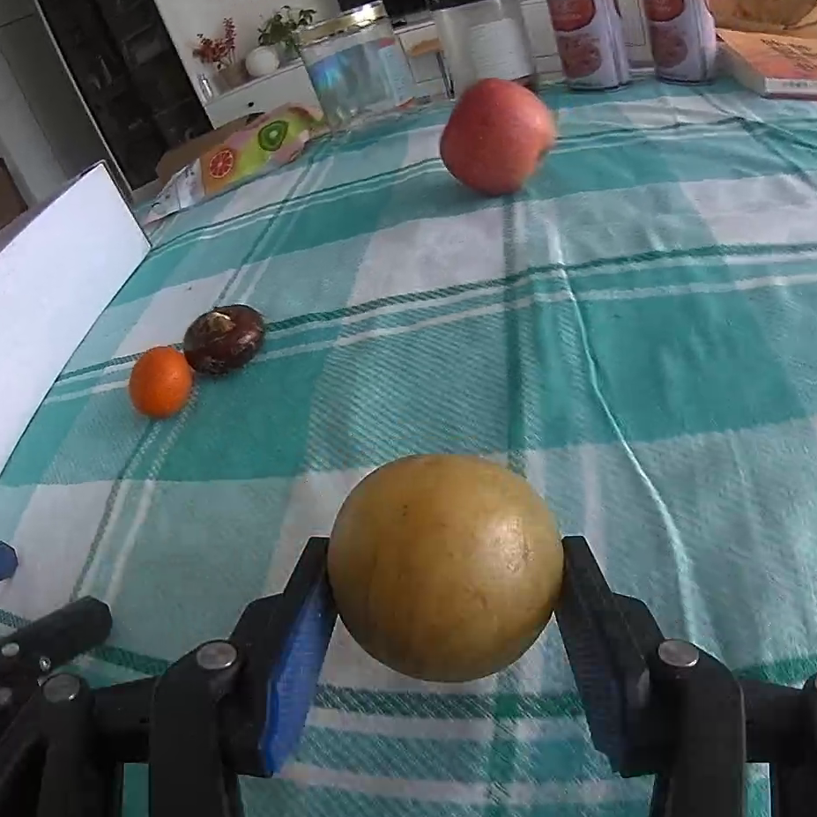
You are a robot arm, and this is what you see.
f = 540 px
Operator: Where along the depth axis is the brown fruit at pixel 442,551, counting from the camera?
1: 167 millimeters 2: 91 millimeters
Robot: 2
Operator: I need to know which is nearer the camera, the book or the red apple.
1: the book 2: the red apple
Robot: 2
Operator: Let me know whether the brown fruit at pixel 442,551 exceeds 100 millimeters in width.
1: No 2: Yes
Robot: 1
Operator: how far away is the orange at pixel 159,383 from the camera in this shot
1: 646 millimeters 2: 381 millimeters 3: 132 millimeters 4: 224 millimeters
Robot: 4
